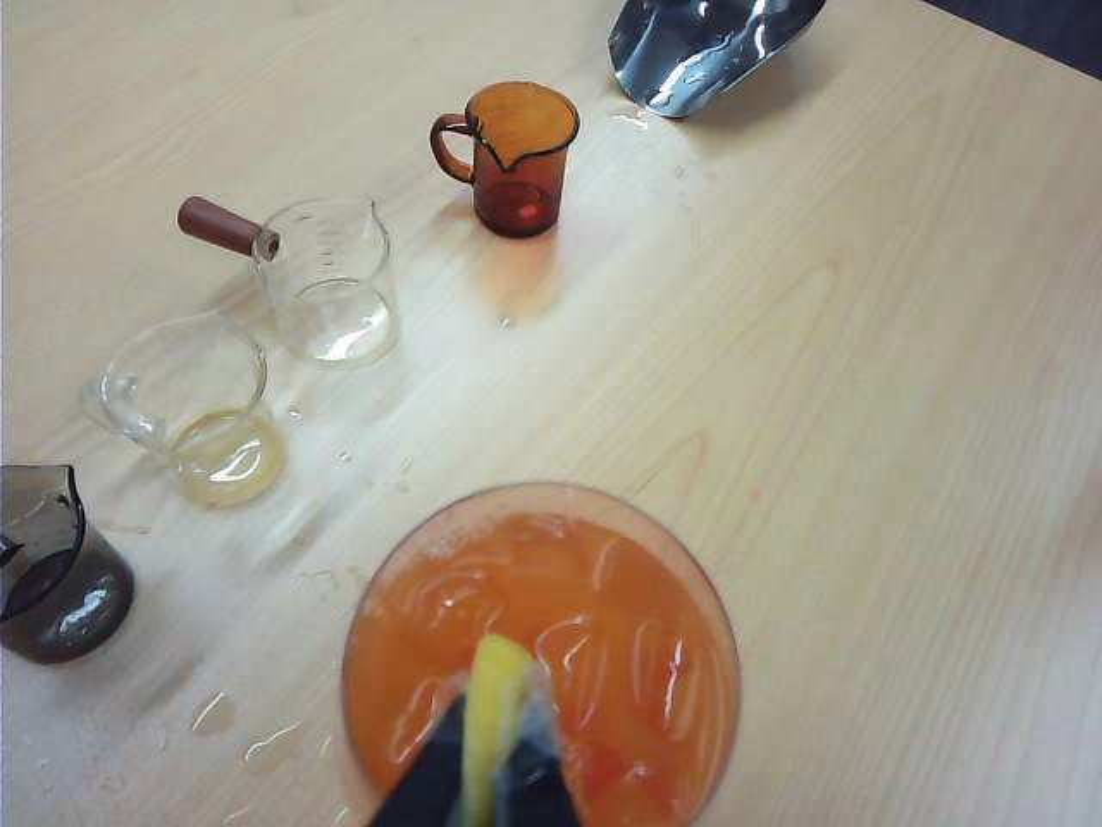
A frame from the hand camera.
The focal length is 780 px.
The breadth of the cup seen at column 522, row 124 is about 7 centimeters.
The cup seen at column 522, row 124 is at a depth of 42 centimeters.
